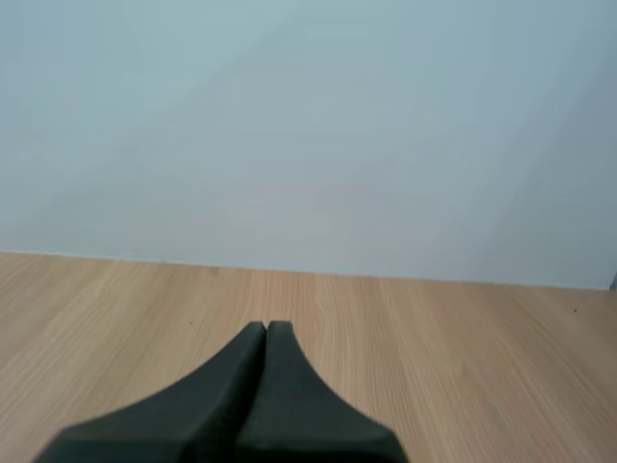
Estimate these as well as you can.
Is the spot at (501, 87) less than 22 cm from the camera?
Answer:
nope
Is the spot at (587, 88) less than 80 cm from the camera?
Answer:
yep
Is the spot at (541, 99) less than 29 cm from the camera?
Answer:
nope
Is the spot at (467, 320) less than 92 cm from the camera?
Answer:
yep
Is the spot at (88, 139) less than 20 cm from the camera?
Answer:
nope
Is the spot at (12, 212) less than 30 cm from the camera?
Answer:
nope
